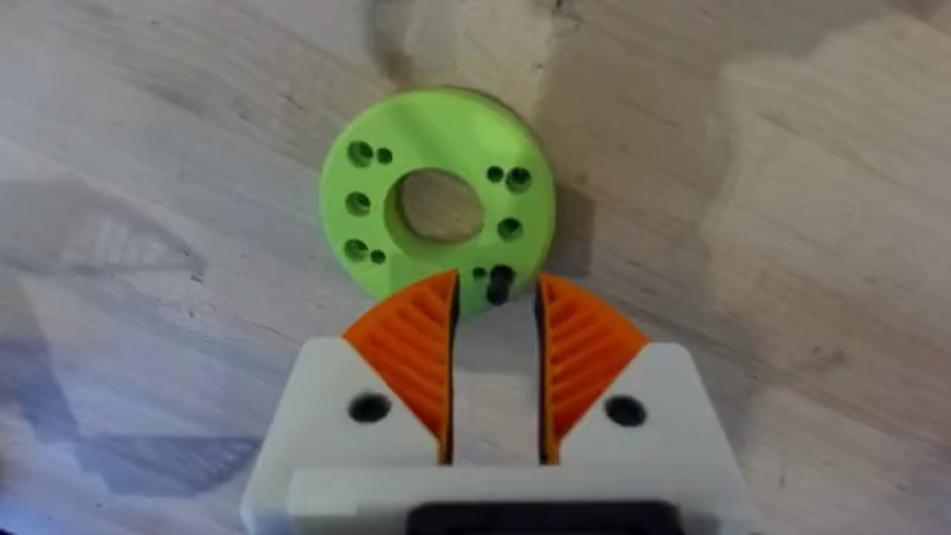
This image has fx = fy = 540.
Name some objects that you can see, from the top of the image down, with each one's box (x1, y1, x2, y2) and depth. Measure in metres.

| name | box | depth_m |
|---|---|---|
| green plastic ring | [319, 88, 554, 317] | 0.189 |
| black screw | [486, 265, 516, 306] | 0.210 |

